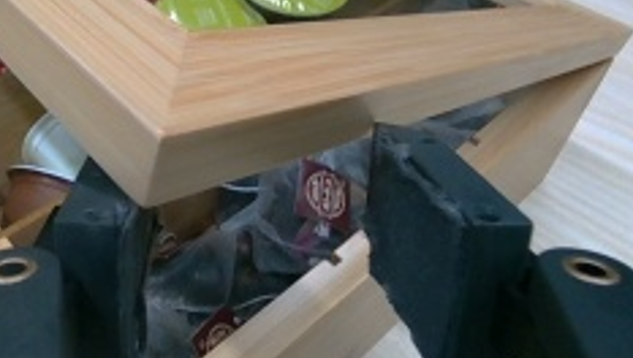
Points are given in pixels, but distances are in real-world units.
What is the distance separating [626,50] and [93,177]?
38.0 centimetres

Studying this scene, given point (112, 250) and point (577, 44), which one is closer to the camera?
point (112, 250)

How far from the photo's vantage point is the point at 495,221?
7.5 cm

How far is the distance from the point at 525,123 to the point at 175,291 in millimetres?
132

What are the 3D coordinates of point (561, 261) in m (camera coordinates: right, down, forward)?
(0.027, 0.009, 0.073)

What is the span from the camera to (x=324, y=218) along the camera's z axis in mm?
190

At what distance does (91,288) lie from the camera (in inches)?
2.72

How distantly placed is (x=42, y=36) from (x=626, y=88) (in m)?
0.35

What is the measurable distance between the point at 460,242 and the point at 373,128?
32mm

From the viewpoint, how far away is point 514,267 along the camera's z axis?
2.97 inches

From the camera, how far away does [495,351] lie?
0.08m

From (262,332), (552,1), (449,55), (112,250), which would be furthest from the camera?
(552,1)

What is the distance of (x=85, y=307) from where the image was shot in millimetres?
70

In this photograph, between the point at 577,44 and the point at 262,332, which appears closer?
the point at 262,332

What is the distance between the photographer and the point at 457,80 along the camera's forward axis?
4.97 inches

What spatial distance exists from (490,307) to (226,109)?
1.58 inches

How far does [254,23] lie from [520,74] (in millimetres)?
120

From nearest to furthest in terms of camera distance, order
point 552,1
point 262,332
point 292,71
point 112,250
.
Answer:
point 112,250, point 292,71, point 262,332, point 552,1

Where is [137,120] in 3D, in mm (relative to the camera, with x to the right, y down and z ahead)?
(-21, -7, 68)

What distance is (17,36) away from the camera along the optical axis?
0.08 m

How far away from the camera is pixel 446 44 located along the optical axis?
0.462 feet

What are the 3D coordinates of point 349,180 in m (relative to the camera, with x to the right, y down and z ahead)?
(0.010, 0.000, 0.201)

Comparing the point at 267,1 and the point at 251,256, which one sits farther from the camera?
the point at 267,1
